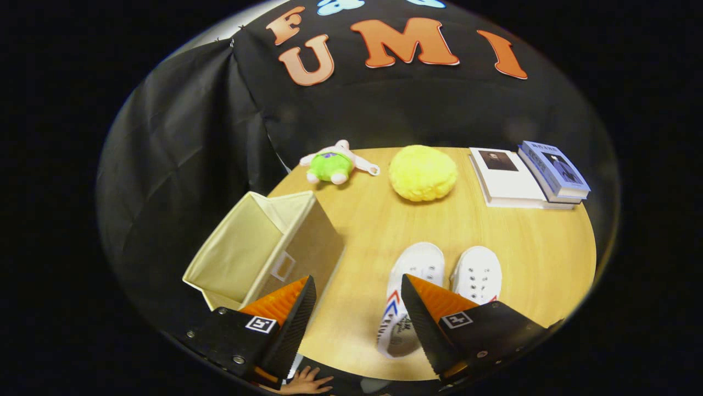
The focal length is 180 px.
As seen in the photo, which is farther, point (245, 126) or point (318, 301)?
point (245, 126)

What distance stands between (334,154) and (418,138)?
391 millimetres

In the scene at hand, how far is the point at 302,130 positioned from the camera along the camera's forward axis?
871 mm

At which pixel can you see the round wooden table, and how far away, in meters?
(362, 231), 0.387 meters

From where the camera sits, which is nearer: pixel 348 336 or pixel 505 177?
pixel 348 336

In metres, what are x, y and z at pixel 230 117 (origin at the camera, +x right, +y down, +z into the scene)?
(-0.696, -0.551, 0.695)

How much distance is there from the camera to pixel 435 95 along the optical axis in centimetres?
49.9

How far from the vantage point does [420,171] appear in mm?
347

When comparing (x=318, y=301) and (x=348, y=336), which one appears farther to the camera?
(x=318, y=301)

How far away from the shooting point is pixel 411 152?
15.70 inches

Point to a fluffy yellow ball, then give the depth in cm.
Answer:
[422, 171], 34.5 cm

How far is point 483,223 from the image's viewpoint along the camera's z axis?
12.08 inches

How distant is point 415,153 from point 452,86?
1.339 feet

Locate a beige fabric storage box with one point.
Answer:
(263, 247)

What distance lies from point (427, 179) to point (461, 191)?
13.0cm

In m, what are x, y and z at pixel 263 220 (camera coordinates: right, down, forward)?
(-0.191, 0.036, 0.337)

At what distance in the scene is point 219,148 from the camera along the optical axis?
0.71 m

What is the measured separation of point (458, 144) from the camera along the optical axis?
601 mm

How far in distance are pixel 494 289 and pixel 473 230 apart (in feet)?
0.54

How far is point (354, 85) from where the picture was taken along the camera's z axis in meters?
0.59
